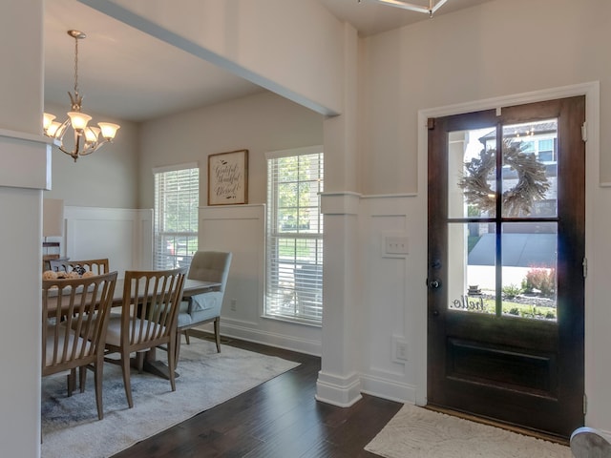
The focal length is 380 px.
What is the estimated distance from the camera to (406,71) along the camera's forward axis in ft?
9.12

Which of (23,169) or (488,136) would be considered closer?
(23,169)

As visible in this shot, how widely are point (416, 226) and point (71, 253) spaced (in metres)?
4.23

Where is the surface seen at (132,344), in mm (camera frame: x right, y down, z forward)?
(-1213, 812, 2658)

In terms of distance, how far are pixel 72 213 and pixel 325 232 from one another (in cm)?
358

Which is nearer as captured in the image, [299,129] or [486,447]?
[486,447]

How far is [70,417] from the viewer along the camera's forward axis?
246 centimetres

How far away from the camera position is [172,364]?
288 centimetres

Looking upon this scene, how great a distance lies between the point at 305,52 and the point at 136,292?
1.95 meters

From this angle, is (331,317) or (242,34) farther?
(331,317)

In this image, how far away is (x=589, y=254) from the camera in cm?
219

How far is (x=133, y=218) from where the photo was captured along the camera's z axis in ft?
17.7

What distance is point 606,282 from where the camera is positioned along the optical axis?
2.14m

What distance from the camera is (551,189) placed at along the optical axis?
2301mm

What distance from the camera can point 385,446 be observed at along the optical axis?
85.8 inches

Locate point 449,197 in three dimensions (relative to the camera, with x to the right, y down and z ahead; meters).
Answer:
(0.99, -0.22, 2.61)

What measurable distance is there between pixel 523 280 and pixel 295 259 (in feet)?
7.19

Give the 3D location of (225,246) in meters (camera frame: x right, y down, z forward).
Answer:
(-0.94, 0.21, 4.47)

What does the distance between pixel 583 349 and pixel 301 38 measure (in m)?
2.52

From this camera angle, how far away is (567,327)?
225 centimetres

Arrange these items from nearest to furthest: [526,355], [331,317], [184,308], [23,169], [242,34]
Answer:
[23,169]
[242,34]
[526,355]
[331,317]
[184,308]

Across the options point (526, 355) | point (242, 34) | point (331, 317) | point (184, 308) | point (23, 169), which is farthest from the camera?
point (184, 308)

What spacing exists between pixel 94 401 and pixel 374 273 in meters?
2.23
